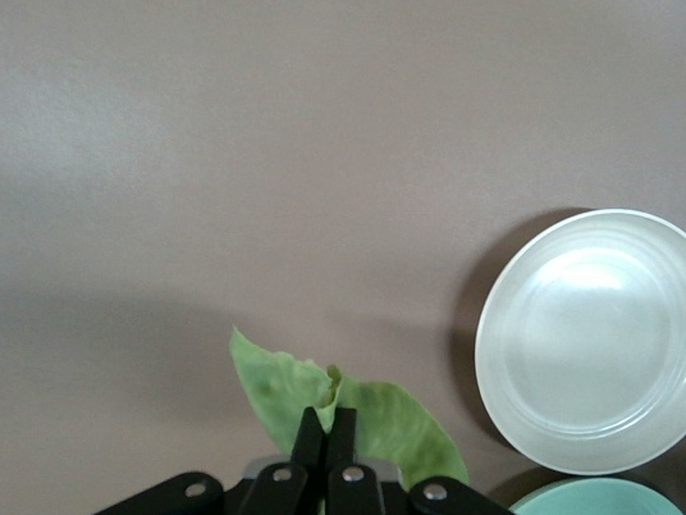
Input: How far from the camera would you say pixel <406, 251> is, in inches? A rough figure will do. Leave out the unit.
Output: 14
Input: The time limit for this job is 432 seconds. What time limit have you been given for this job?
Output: The time limit for this job is 432 seconds.
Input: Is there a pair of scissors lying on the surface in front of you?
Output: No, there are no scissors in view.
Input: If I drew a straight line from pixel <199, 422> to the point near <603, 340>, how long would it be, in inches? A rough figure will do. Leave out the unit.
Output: 12
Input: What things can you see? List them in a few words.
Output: Green leaf, white round dish, mint-green dish, black gripper
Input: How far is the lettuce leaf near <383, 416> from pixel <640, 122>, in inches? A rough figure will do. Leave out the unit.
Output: 13
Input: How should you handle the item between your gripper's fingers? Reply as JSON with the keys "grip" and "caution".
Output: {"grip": "light but steady pinch", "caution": "it is thin and soft, so avoid squeezing hard or tearing it"}
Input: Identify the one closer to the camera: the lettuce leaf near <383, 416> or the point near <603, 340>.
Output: lettuce leaf
